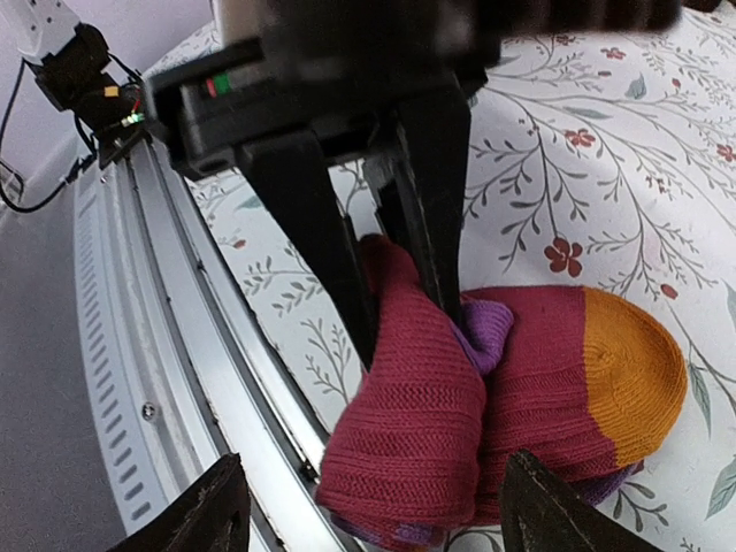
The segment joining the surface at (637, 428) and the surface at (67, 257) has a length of 0.42 m.
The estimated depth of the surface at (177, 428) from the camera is 0.17 m.
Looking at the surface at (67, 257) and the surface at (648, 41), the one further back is the surface at (67, 257).
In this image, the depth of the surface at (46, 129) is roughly 0.48 m.
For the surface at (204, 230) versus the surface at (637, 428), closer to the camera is the surface at (637, 428).
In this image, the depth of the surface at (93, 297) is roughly 0.24 m.
